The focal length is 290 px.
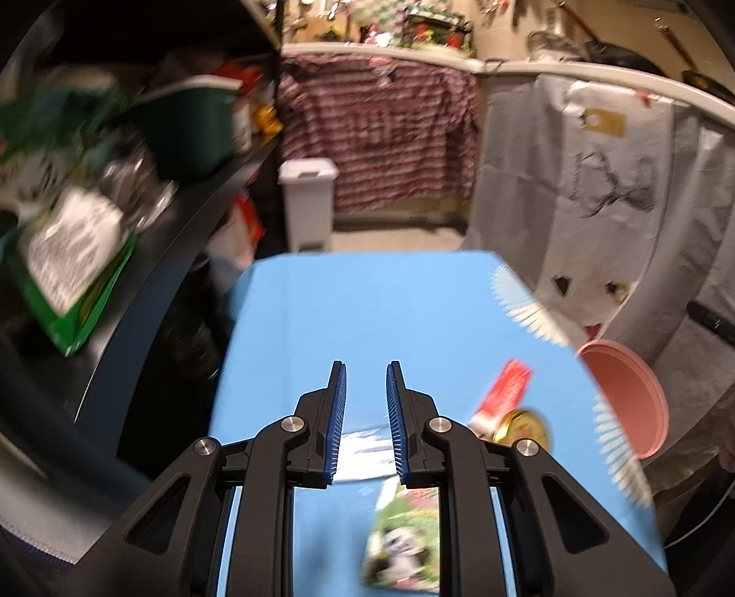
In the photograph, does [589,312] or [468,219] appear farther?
[468,219]

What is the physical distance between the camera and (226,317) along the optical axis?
53.2 centimetres

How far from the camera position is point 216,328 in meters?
0.531

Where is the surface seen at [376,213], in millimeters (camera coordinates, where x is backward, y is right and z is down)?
(-1296, 40, -394)

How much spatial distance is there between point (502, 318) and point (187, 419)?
508 millimetres

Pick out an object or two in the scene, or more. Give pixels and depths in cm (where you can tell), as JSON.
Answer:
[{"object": "panda-print wrapper", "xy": [405, 540], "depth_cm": 16.6}, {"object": "red packet", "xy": [505, 388], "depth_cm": 27.0}, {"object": "bench", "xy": [367, 311], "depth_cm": 39.3}, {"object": "gold round lid", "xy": [524, 426], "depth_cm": 23.1}, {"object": "pink bucket", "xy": [624, 395]}]

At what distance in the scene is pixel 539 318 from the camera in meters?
0.398

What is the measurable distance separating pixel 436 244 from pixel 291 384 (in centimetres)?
108.9

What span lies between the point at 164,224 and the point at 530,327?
498mm

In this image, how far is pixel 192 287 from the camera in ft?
1.464

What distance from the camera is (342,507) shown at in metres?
0.193

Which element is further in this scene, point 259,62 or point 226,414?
point 259,62

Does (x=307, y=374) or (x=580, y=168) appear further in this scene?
(x=580, y=168)

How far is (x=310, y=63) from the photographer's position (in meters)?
0.777

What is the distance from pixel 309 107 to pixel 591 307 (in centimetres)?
112.8

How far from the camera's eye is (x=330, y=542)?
167 mm

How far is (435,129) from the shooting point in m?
1.018

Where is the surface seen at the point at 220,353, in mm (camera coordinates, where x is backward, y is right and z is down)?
(-469, -268, 101)
